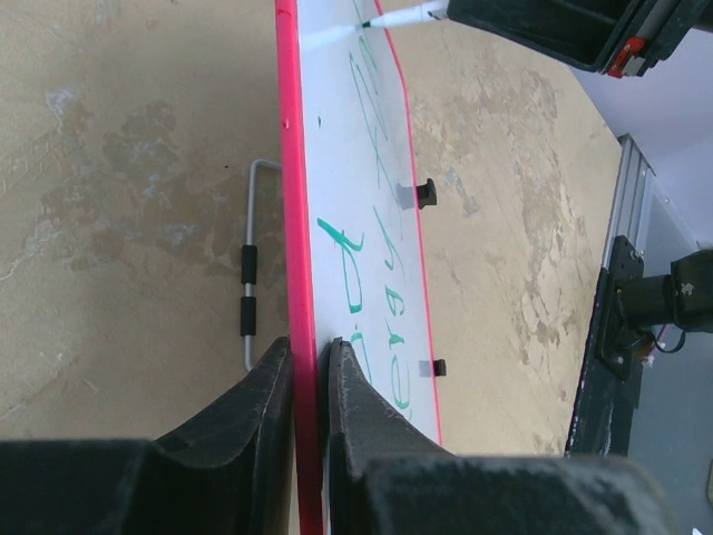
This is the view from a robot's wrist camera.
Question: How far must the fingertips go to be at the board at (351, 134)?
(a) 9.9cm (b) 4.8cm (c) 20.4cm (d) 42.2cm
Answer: (a) 9.9cm

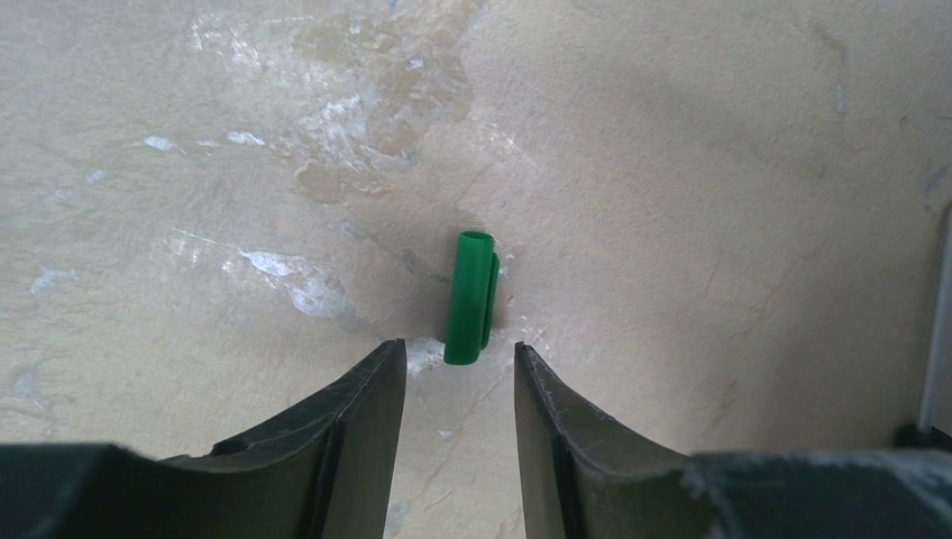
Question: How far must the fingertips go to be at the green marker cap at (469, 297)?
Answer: 1.8cm.

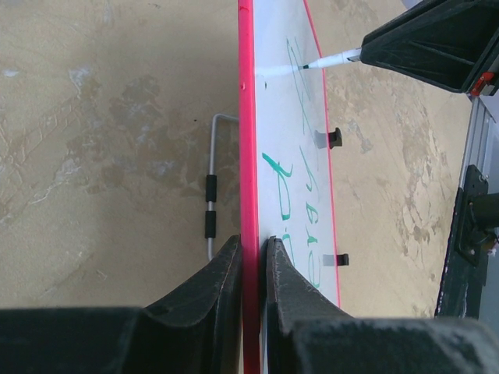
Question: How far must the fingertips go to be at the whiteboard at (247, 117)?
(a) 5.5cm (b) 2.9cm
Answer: (a) 5.5cm

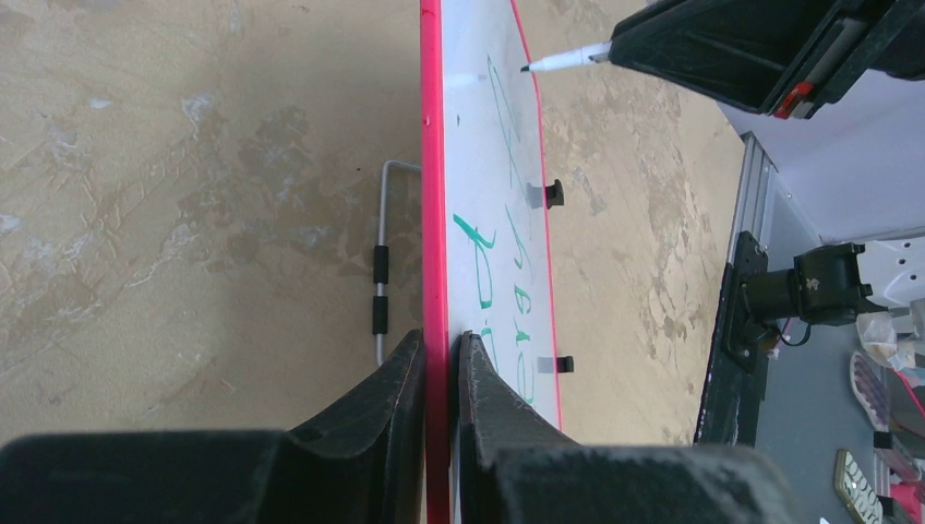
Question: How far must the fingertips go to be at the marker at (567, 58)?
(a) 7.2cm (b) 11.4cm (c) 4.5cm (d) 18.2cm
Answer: (d) 18.2cm

